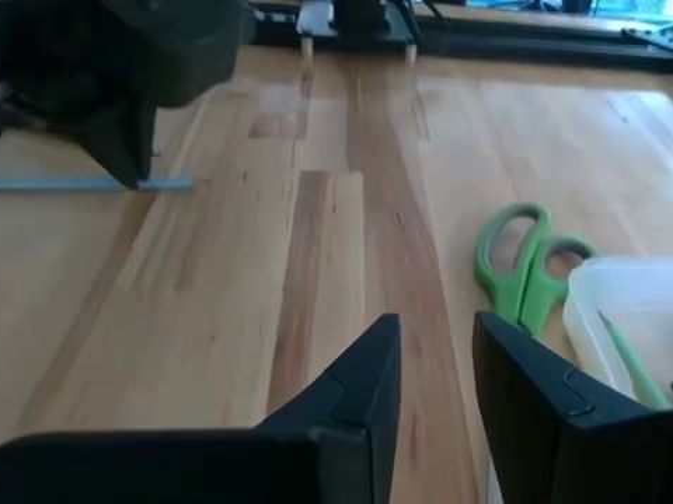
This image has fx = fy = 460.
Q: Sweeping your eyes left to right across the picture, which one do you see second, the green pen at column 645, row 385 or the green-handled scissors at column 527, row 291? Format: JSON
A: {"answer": "the green pen"}
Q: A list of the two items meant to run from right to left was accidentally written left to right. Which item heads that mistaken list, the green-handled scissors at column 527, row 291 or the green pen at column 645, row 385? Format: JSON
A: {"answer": "the green-handled scissors"}
